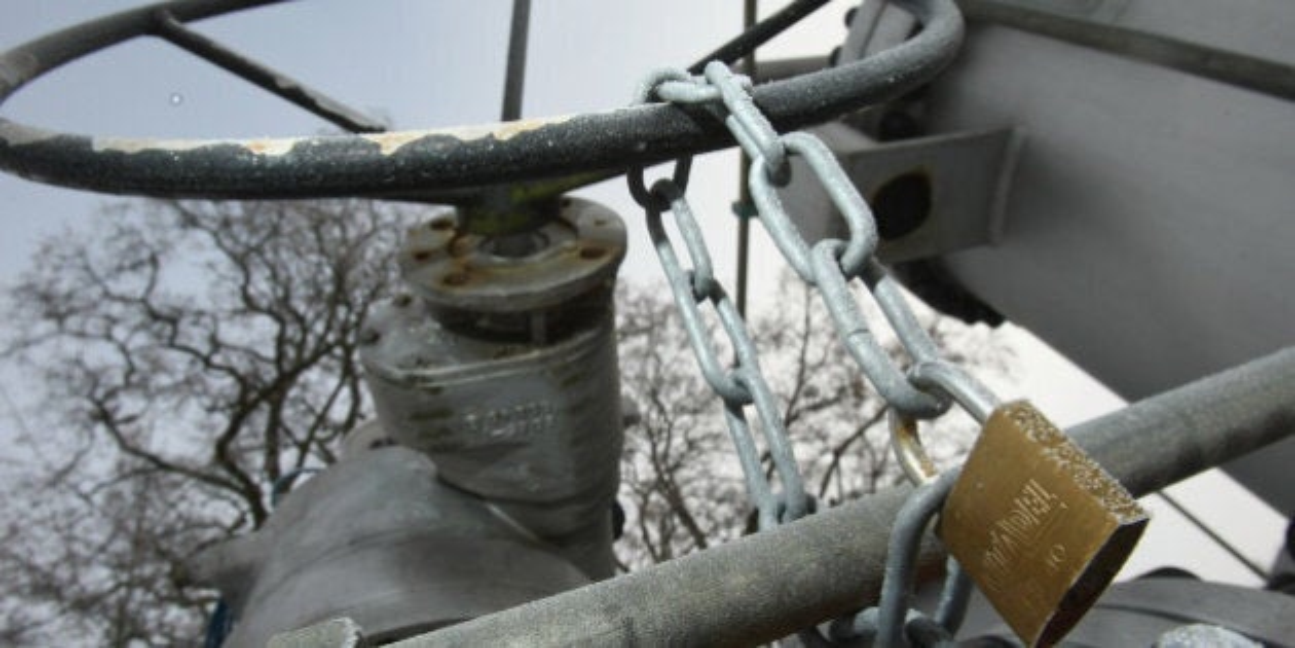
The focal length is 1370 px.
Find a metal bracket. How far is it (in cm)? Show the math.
Pixel: (915, 190)
Endpoints: (786, 196), (1010, 186)
Apparent size = √((1010 − 786)² + (196 − 186)²) = 224 px
Physical size ≈ 17.0 cm
Distance from the camera = focal length × physical size / apparent size = 1370 × 17.0 / 224 = 104.0 cm
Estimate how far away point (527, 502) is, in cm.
97.0
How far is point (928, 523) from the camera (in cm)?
43.5
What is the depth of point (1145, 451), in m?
0.49
